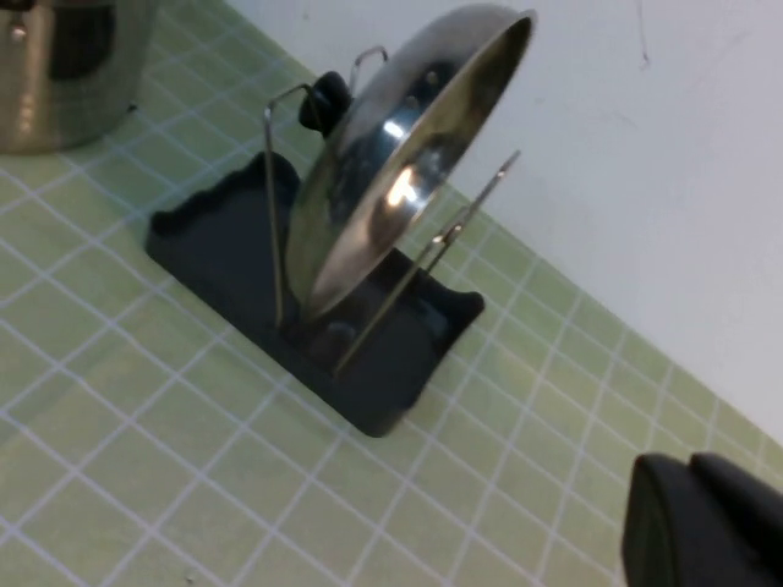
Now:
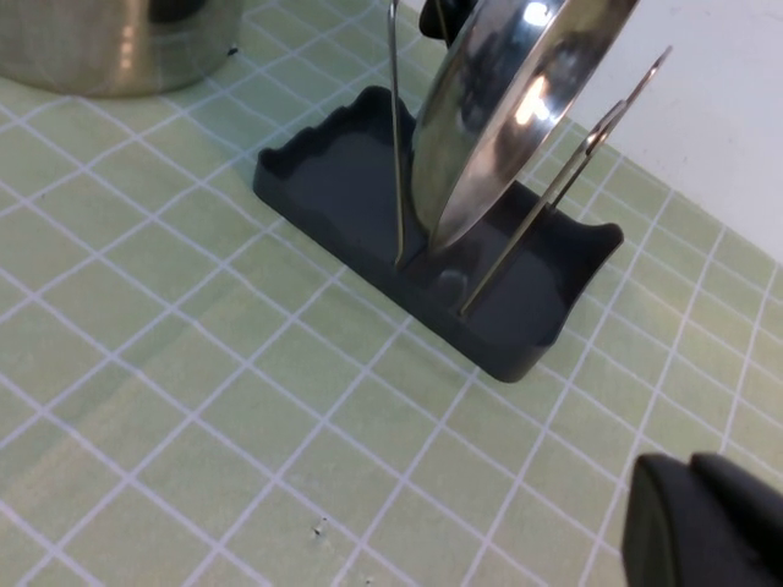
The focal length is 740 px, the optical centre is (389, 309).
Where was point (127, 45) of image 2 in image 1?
[27, 110]
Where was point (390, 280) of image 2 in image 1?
[273, 341]
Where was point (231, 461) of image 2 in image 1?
[109, 515]
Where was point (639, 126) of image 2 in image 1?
[510, 199]
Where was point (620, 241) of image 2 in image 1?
[483, 308]
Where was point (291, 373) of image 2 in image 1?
[172, 429]
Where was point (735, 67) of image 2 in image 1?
[591, 156]
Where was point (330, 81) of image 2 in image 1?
[228, 143]
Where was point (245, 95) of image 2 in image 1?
[143, 155]
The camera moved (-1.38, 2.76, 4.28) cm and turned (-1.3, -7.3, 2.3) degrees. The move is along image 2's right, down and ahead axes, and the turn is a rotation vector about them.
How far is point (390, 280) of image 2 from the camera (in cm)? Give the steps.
Same point in image 1: (273, 341)
Lens distortion: small
Corrected for the turn = (273, 341) rotated by (1.3, 7.3, -2.3) degrees = (369, 327)
Disparity in y = 327 − 280 = 47 px
Pixels from centre = 327 − 309 = 18 px
Depth = (focal length × move down − pixels from centre × move ahead) / disparity = (740 × 2.76 − 18 × 4.28) / 47 = (2042.4 − 77.04) / 47 = 1965.36 / 47 = 41.8 cm
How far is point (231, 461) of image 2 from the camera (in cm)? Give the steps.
Same point in image 1: (109, 515)
Lens distortion: small
Corrected for the turn = (109, 515) rotated by (1.3, 7.3, -2.3) degrees = (221, 498)
Disparity in y = 498 − 461 = 37 px
Pixels from centre = 498 − 309 = 189 px
Depth = (focal length × move down − pixels from centre × move ahead) / disparity = (740 × 2.76 − 189 × 4.28) / 37 = (2042.4 − 808.92) / 37 = 1233.48 / 37 = 33.3 cm
